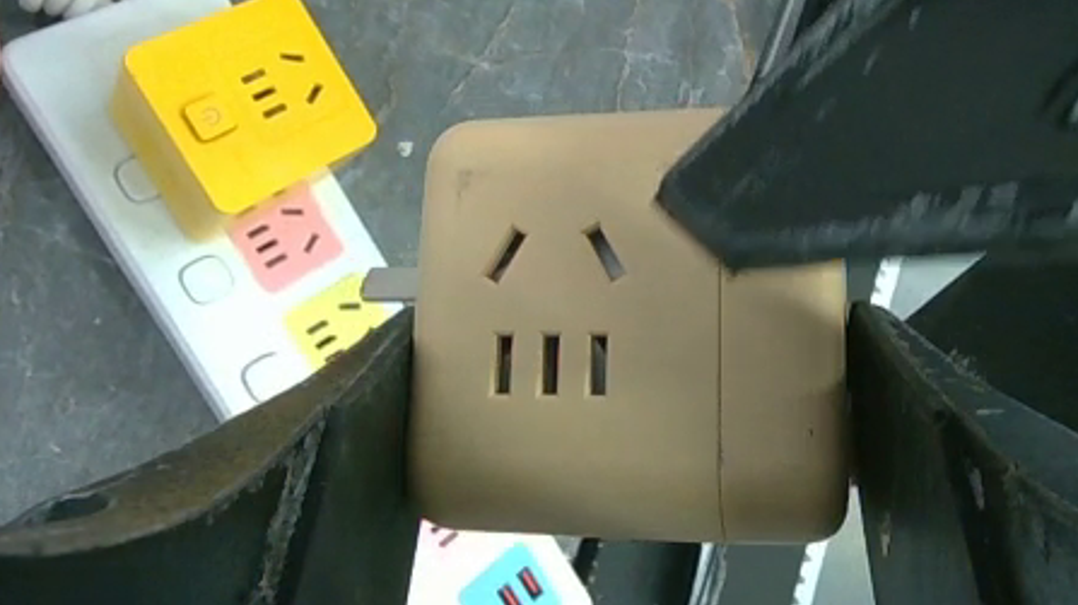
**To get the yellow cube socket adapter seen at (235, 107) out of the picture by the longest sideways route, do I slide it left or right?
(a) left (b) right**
b

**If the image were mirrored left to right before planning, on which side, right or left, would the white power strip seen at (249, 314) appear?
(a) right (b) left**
a

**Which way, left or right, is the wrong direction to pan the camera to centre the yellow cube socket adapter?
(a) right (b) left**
a

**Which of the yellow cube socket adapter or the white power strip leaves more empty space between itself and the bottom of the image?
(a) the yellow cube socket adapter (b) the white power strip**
a

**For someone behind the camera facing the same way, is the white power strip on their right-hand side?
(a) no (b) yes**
a

